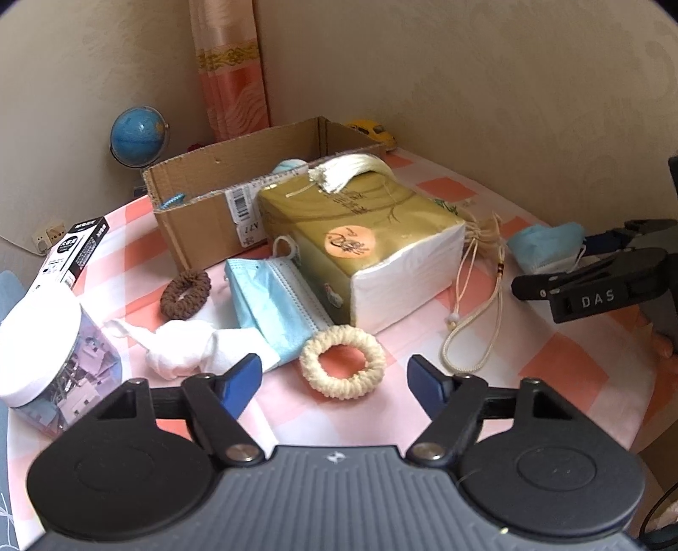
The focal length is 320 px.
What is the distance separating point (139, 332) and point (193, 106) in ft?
3.799

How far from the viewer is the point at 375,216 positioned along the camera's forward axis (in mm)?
195

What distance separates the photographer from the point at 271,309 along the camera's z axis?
19.2 cm

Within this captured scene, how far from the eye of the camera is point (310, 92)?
1.963 ft

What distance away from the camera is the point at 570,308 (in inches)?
5.73

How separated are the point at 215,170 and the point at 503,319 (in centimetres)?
33.1

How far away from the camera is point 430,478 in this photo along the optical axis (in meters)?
0.050

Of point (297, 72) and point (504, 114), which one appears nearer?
point (504, 114)

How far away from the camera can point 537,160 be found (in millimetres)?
276

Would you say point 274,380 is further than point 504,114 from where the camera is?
No

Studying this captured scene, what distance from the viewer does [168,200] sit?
0.318 meters

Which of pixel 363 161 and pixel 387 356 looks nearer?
pixel 387 356

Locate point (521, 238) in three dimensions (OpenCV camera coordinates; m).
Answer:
(0.153, -0.038, 0.224)

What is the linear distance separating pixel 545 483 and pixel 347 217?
0.179 m

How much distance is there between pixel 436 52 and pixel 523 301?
1.079 feet

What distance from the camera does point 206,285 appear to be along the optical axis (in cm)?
22.9

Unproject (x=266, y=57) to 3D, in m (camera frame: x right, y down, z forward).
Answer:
(-0.187, -0.619, 0.683)

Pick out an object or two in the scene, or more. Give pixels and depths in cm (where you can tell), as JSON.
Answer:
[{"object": "brown hair tie", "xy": [185, 293]}, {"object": "white lid", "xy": [43, 343]}, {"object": "cream hair tie", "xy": [341, 360]}, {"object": "white cloth", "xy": [187, 346], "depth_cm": 16.9}, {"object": "open cardboard box", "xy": [203, 212], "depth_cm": 22.7}, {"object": "globe", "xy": [137, 136], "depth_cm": 77.2}]
